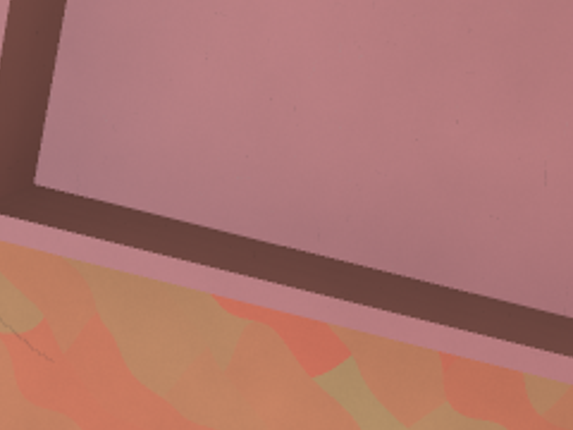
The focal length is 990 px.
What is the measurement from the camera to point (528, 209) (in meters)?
0.241

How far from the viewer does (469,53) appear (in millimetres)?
235

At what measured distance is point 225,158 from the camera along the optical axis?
0.254 m

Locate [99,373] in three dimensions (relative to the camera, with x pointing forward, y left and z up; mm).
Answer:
(277, 49, -42)

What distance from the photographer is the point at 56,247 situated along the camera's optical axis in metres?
0.236

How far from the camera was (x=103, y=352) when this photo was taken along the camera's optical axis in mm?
275

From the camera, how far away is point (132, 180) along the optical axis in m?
0.260

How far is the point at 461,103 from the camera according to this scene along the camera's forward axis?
238 millimetres

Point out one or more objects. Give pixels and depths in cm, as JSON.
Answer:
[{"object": "tray", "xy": [538, 29], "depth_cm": 23.1}]

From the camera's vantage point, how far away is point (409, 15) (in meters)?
0.236
